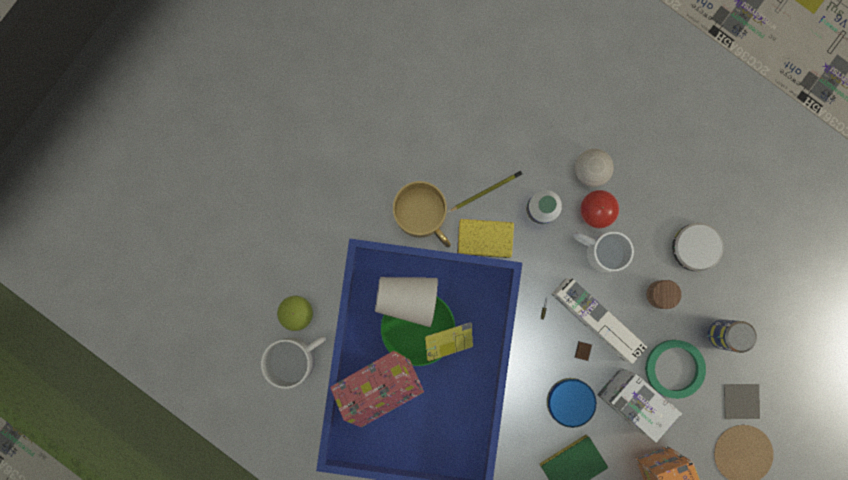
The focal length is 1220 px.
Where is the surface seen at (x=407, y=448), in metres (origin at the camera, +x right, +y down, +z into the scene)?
(-0.029, 0.366, 2.148)

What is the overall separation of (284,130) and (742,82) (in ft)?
2.69

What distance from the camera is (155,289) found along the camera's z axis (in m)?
2.16

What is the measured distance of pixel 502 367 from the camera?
2.08m

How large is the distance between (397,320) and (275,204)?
0.30 m

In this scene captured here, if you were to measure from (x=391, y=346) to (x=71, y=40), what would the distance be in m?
0.77

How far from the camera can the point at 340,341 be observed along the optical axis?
208.4cm

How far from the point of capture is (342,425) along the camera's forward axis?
2.15 metres

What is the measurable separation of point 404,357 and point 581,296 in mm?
320

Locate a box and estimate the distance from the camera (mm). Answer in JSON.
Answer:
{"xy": [599, 320], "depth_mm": 2066}

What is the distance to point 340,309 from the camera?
82.16 inches

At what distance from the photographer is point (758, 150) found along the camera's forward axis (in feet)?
7.13

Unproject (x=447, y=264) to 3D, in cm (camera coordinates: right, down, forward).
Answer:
(4.2, 4.3, 216.2)

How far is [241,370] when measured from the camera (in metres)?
2.16

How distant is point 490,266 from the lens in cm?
214.1
